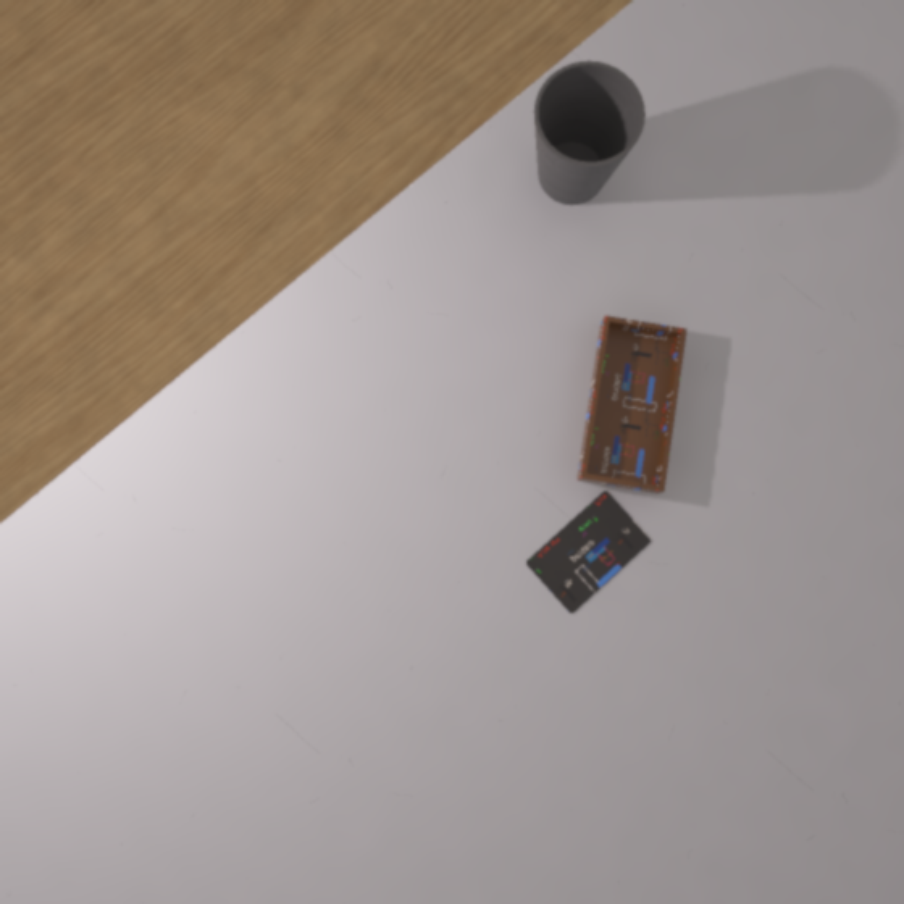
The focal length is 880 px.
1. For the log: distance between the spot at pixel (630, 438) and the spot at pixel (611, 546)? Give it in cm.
8.6
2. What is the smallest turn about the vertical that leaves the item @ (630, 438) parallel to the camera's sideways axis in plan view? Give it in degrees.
80
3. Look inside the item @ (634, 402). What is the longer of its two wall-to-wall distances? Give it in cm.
12.1
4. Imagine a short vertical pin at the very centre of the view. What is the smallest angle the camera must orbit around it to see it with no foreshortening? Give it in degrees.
83
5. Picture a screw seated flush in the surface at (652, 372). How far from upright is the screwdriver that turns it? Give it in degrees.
0
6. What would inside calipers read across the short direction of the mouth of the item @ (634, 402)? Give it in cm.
5.6
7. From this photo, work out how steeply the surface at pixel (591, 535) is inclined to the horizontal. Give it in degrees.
0
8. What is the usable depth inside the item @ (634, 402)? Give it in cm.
1.7
